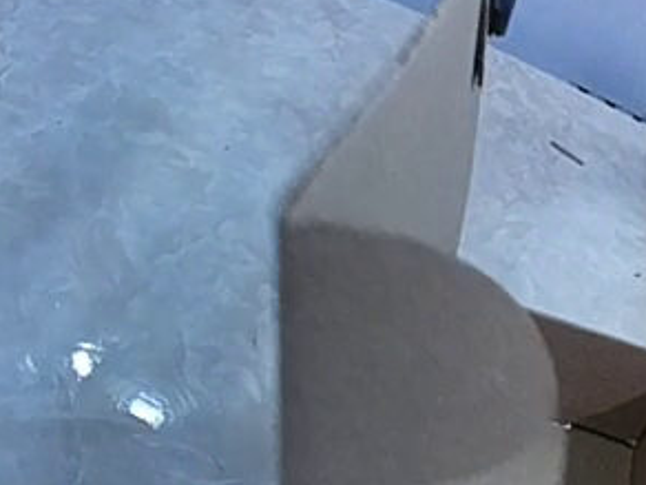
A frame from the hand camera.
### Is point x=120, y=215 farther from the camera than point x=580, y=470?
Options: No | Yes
Yes

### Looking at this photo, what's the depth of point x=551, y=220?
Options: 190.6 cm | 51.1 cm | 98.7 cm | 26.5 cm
51.1 cm

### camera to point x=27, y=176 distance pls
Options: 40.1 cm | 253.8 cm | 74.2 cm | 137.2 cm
40.1 cm

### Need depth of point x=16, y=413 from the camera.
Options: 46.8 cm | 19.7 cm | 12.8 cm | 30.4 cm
30.4 cm

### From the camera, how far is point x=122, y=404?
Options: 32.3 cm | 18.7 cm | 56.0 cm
32.3 cm

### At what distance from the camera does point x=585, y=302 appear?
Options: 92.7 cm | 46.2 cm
46.2 cm

